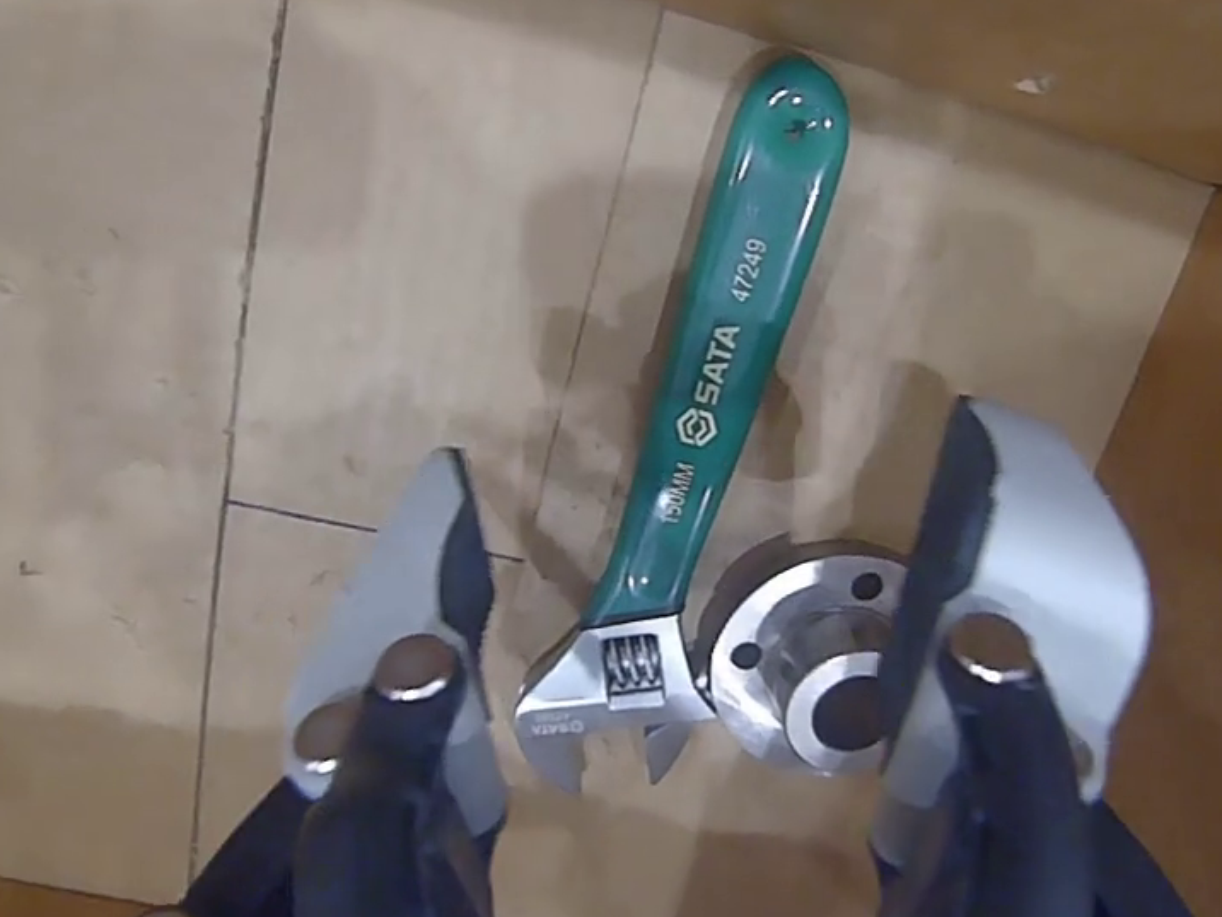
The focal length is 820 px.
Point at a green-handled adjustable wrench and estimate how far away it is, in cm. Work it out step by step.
Position in the image: (623, 666)
Edge pixels: (607, 728), (841, 96)
Size in pixels = √((841 − 607)² + (728 − 96)²) = 674 px
Real size ≈ 13.4 cm
Depth = focal length × real size ÷ size in pixels = 820 × 13.4 ÷ 674 = 16.3 cm
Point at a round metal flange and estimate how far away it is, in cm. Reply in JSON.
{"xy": [797, 624], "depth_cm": 17.5}
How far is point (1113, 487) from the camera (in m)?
0.167
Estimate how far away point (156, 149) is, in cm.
14.2
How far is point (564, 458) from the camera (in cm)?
16.6
